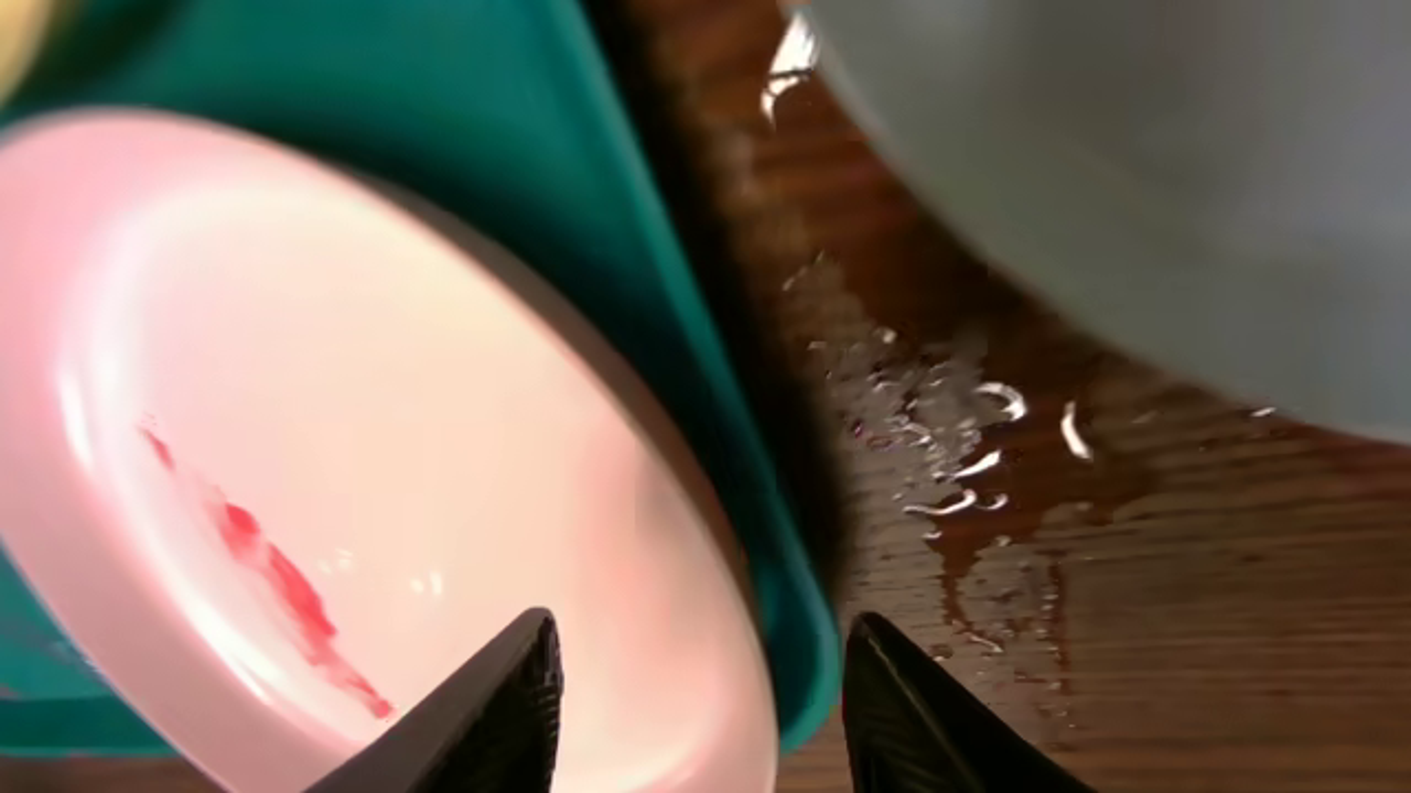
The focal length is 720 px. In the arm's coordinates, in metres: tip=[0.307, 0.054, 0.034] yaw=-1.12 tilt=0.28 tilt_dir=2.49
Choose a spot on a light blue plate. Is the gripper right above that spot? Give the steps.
Light blue plate: pixel (1147, 179)
Going straight down, the gripper lands at: (754, 480)
Gap right in the image ≈ 0.048 m
Gap up in the image ≈ 0.055 m
Image right, in the arm's axes = (cos(yaw), sin(yaw)) = (cos(-1.12), sin(-1.12)) = (0.436, -0.900)
Image up, in the arm's axes = (-sin(yaw), cos(yaw)) = (0.900, 0.436)
Move = gap right · image right + gap up · image up = 0.048 · (0.436, -0.900) + 0.055 · (0.900, 0.436) = (0.070, -0.019) m
New position = tip + move = (0.307, 0.054) + (0.070, -0.019) = (0.377, 0.035) m
Distance to move = √(0.070² + (-0.019)²) = 0.073 m
Lined up (within 0.02 m)? 0.073 ≥ 0.02, so no
